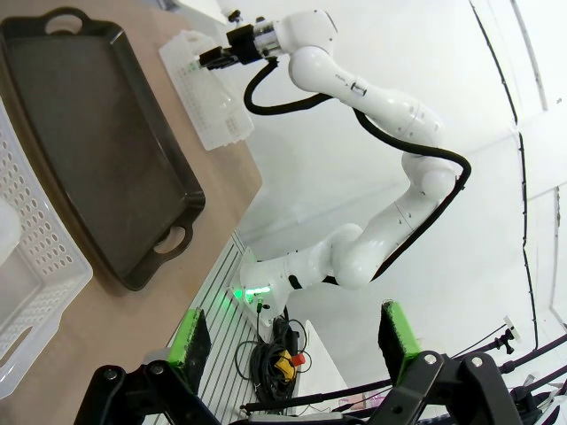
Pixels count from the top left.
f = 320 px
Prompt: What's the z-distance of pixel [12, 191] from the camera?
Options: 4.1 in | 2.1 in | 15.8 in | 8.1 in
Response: 8.1 in

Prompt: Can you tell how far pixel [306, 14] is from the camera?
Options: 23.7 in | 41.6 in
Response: 23.7 in

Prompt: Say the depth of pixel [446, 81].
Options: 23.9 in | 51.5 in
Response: 51.5 in

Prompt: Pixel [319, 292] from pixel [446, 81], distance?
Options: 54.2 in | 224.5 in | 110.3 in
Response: 54.2 in

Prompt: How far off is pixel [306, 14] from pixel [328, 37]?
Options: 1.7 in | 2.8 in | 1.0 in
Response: 2.8 in

